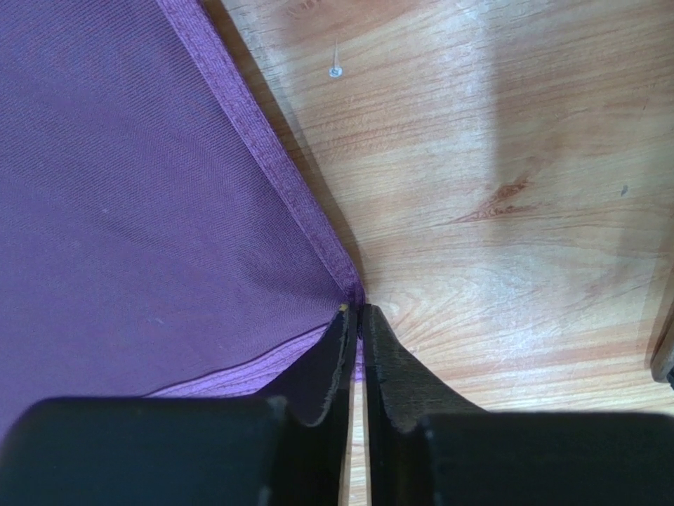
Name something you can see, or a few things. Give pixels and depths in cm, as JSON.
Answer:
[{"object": "napkin", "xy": [96, 211], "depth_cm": 13.7}]

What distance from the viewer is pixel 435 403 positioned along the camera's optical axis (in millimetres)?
75

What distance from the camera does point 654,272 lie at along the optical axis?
0.147m

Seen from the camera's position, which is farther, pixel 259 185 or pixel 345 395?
pixel 259 185

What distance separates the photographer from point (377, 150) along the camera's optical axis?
12.5cm

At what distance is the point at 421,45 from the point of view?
0.358 ft

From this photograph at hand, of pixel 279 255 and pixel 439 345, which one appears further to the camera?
pixel 439 345

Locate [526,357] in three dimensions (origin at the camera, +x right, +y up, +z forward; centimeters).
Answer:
(7.5, -4.1, 17.4)

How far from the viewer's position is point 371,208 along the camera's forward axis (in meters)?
0.137

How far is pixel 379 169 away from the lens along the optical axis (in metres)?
0.129

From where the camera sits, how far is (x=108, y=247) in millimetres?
145

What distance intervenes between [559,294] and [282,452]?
5.74 inches

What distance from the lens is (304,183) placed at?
12.9 cm

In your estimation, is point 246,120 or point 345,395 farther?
point 246,120

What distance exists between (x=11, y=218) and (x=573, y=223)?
170 mm

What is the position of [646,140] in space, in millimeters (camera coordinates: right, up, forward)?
(86, 31, 121)

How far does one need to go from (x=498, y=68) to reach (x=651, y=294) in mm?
102

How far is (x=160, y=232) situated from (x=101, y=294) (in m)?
0.035
